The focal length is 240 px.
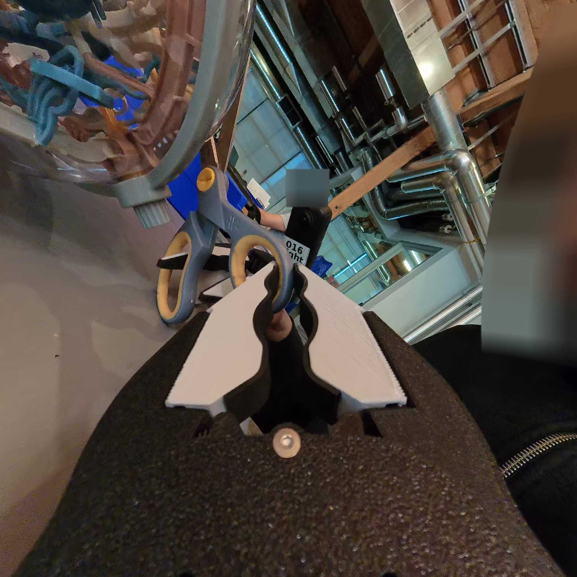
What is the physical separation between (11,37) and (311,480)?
0.508ft

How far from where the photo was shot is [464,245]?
107.49 inches

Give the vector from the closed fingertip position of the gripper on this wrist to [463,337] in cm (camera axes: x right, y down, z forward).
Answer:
(21.9, 7.6, 15.0)

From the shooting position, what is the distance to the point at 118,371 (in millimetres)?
128

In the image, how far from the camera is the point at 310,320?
0.098 metres

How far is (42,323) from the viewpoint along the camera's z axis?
11.1 centimetres

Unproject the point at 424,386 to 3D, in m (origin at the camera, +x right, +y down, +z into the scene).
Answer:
(0.038, 0.028, 0.068)

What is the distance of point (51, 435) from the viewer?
0.291ft

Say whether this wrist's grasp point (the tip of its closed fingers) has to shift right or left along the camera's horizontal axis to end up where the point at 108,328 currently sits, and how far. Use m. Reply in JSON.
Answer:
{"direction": "left", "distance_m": 0.104}

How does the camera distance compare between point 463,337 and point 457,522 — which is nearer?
point 457,522

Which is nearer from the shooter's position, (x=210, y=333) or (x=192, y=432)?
(x=192, y=432)

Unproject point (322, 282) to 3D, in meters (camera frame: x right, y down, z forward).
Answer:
(0.016, -0.003, 0.113)

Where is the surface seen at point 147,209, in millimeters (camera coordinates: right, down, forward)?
(-73, -41, 126)

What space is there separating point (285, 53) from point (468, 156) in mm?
4060

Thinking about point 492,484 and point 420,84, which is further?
point 420,84

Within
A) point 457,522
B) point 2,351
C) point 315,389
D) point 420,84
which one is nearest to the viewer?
point 457,522

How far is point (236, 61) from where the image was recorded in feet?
0.310

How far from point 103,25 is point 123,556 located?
0.139m

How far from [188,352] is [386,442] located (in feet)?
0.197

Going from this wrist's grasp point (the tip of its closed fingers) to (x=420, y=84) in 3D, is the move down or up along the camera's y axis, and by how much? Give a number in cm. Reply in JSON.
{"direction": "up", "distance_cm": 178.0}

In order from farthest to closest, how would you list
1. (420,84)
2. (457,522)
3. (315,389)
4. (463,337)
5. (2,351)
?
(420,84) → (463,337) → (2,351) → (315,389) → (457,522)

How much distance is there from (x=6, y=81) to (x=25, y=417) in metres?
0.118

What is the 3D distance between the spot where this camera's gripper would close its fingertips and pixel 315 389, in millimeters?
93

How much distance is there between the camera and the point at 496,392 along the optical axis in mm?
223

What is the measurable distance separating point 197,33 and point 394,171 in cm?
324.3

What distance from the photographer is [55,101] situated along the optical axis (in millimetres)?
87

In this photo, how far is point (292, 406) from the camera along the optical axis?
331mm
